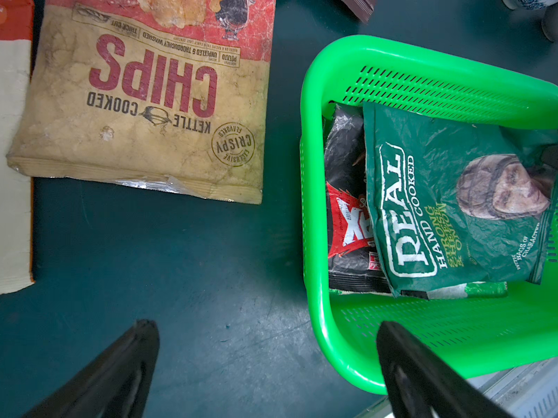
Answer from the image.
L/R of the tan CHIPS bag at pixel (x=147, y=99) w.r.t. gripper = left
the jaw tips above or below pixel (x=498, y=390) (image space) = above
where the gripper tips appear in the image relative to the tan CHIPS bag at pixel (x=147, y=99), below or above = below
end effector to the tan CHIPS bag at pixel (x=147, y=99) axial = 176 mm
